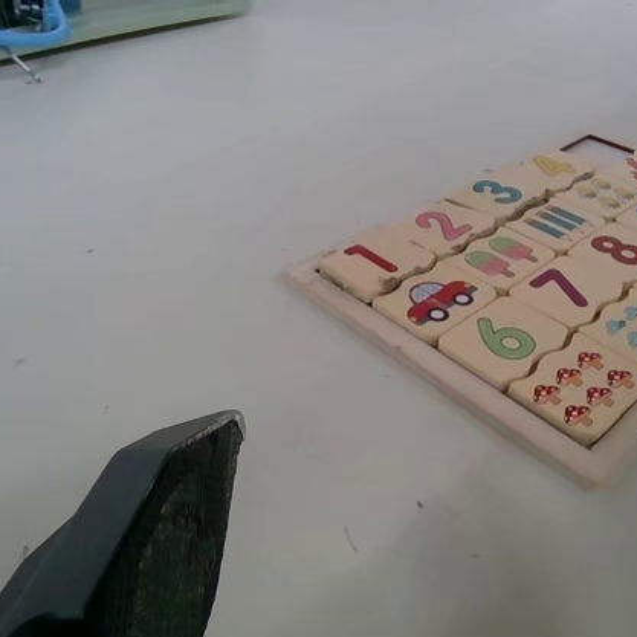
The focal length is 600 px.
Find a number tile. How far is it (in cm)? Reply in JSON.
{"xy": [582, 388], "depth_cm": 17.1}
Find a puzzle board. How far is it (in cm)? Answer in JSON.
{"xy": [569, 289], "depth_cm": 20.5}
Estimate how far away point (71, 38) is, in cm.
36.8
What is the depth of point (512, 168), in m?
0.272
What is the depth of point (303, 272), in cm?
21.0
